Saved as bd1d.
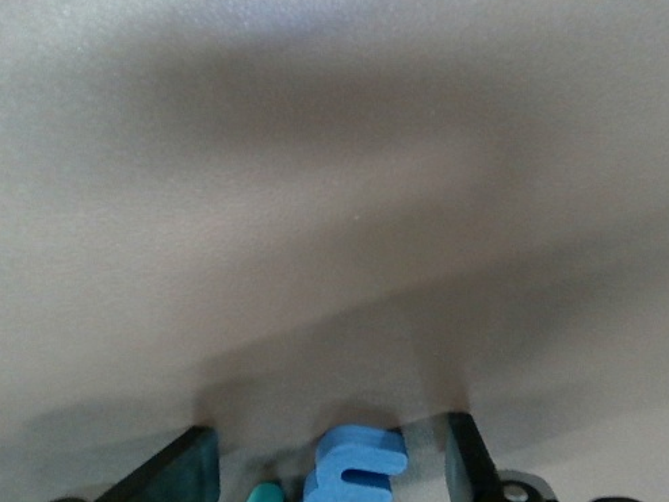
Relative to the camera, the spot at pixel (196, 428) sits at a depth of 146 mm.
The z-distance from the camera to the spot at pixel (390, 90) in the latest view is 113 mm.
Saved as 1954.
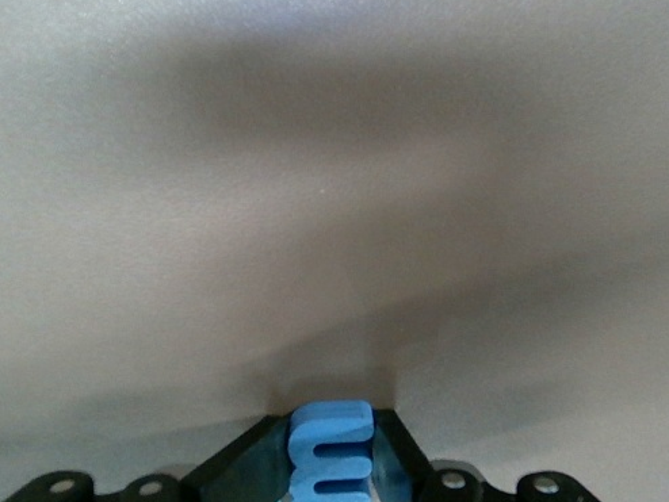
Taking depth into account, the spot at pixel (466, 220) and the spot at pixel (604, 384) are 71 mm apart.
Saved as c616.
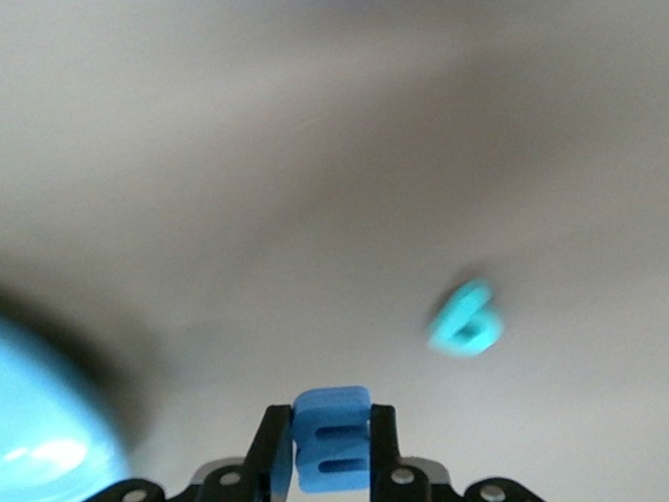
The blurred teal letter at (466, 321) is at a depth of 219 mm.
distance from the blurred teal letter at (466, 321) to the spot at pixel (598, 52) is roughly 113 mm
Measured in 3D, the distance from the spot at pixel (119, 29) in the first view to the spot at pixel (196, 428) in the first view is 102 mm.
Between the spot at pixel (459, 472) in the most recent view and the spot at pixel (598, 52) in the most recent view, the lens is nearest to the spot at pixel (598, 52) in the most recent view.
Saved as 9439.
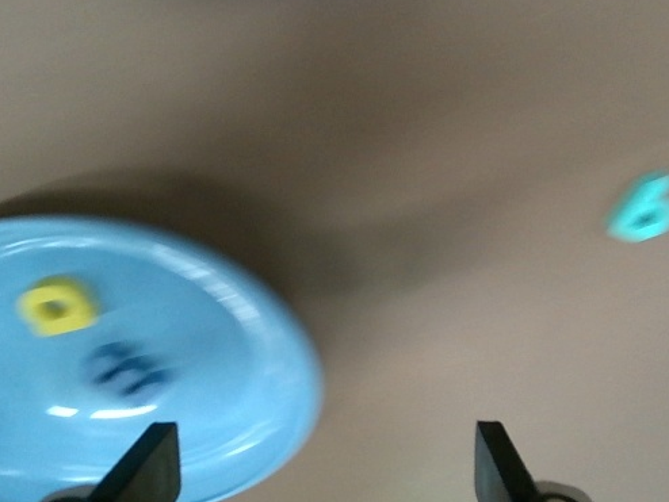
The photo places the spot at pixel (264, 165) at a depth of 210 mm.
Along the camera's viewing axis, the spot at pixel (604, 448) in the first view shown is 156 mm out.
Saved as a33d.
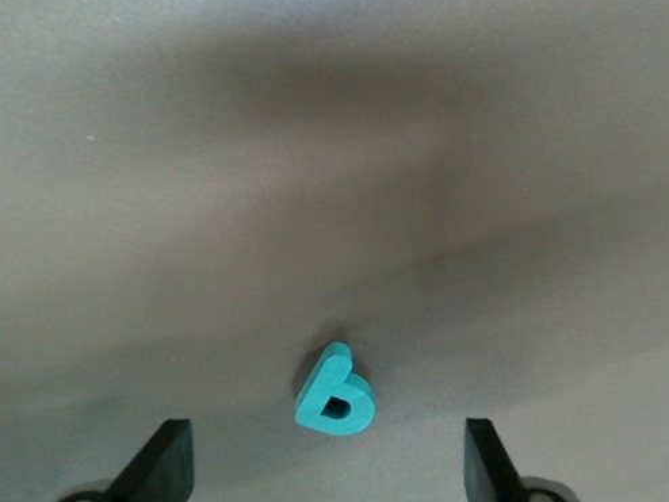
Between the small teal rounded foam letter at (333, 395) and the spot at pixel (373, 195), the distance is 68 mm.
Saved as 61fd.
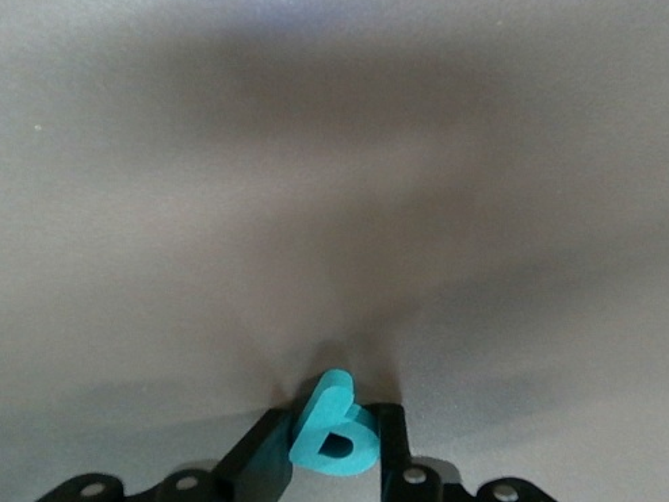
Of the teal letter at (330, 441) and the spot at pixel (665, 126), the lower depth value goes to the spot at pixel (665, 126).
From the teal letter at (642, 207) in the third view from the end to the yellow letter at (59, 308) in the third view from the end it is 264 mm.
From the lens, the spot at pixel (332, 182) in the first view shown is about 120 mm away.
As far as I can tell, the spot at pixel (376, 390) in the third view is 254 mm from the camera.
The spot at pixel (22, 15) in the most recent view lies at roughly 109 mm from the camera.
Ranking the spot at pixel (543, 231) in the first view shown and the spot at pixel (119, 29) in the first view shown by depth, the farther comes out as the spot at pixel (543, 231) in the first view shown.
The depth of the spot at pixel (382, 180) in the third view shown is 194 mm.
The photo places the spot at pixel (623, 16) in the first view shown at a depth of 110 mm.
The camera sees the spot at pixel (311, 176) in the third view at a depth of 194 mm.
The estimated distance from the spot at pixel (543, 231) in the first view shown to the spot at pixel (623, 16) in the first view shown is 51 mm.
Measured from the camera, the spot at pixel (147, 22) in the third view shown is 168 mm away.
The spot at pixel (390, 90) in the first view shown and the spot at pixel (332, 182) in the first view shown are 24 mm apart.
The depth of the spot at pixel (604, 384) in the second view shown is 152 mm.
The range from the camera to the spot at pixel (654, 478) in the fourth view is 389 mm.
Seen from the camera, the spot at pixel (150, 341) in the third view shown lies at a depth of 242 mm.
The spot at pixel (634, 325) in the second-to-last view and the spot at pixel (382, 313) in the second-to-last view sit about 90 mm from each other.
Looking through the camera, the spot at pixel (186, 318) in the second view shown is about 137 mm away.
